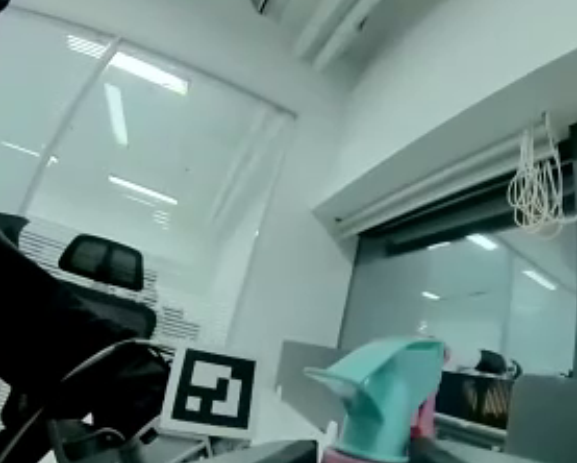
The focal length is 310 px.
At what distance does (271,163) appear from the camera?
74.68 inches

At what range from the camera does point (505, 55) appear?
76.3 cm

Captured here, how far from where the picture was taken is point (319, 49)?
201.5cm

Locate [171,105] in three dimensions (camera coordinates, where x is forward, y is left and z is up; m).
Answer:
(1.789, 0.667, 0.713)

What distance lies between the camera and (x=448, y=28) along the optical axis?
1.17m

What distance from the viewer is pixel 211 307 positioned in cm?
161.5

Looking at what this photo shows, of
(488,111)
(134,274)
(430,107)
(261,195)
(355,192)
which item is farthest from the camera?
(261,195)

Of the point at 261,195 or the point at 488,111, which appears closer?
the point at 488,111

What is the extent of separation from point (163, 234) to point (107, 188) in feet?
1.23

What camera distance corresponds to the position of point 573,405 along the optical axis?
0.721 feet

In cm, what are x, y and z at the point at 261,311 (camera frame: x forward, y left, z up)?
(163.7, 15.0, -41.4)

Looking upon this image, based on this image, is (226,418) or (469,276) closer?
(226,418)

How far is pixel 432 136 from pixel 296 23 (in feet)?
5.24

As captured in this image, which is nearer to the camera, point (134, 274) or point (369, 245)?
point (134, 274)

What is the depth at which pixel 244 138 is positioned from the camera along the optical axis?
1.88 m

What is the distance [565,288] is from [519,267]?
226mm

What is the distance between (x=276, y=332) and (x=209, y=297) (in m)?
0.39

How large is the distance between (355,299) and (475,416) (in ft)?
3.04

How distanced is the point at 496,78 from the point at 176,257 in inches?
61.21

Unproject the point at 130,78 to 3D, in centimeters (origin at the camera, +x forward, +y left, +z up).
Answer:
(174.3, 91.4, 87.5)

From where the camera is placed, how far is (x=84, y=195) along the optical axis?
1549mm

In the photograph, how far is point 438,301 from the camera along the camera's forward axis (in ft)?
4.73

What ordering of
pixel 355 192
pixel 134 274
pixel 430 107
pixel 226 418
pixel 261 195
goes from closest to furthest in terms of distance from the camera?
pixel 226 418 → pixel 430 107 → pixel 134 274 → pixel 355 192 → pixel 261 195
